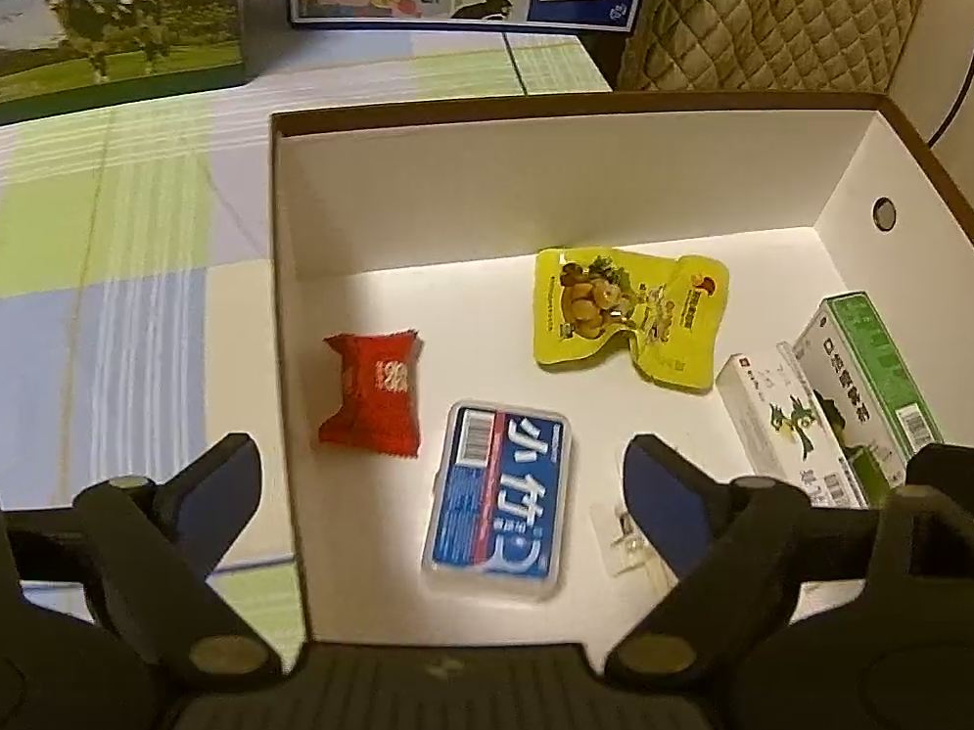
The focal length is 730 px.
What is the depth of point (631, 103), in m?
0.336
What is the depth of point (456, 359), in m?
0.374
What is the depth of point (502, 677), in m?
0.058
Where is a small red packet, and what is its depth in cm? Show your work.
Pixel: (373, 419)
Edge pixels: (368, 336), (368, 449)
Apparent size = 449 - 336 = 113 px
Physical size ~ 5.4 cm
Depth = focal length * physical size / apparent size = 730 * 5.4 / 113 = 34.9 cm
